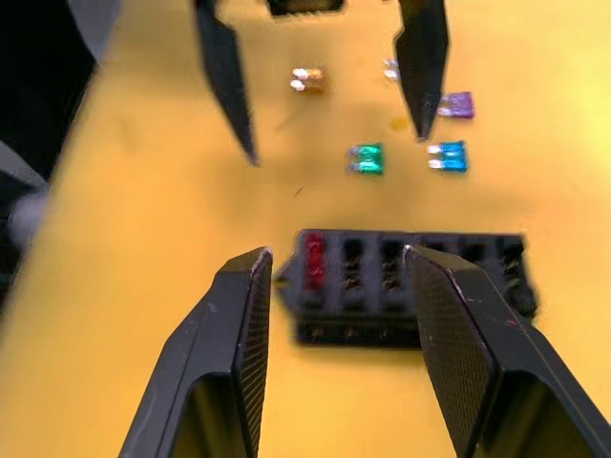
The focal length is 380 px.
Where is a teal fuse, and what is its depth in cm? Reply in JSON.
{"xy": [451, 155], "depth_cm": 20.1}
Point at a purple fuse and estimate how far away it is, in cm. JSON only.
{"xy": [456, 104], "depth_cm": 21.6}
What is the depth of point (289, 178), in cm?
19.7
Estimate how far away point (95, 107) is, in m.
0.219
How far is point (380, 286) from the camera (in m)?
0.149
